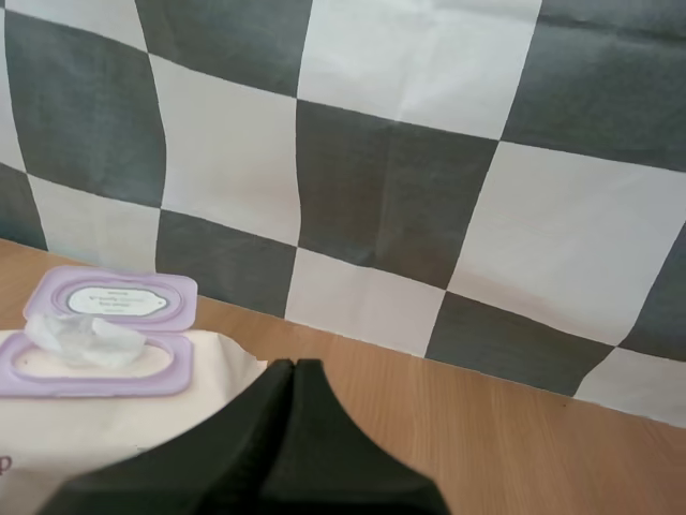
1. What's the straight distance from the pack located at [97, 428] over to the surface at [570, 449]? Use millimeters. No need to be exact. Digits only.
378
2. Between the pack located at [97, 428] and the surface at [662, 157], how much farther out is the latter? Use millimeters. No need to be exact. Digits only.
72
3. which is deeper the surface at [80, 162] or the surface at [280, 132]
surface at [80, 162]
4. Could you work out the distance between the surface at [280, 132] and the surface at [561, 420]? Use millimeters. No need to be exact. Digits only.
377
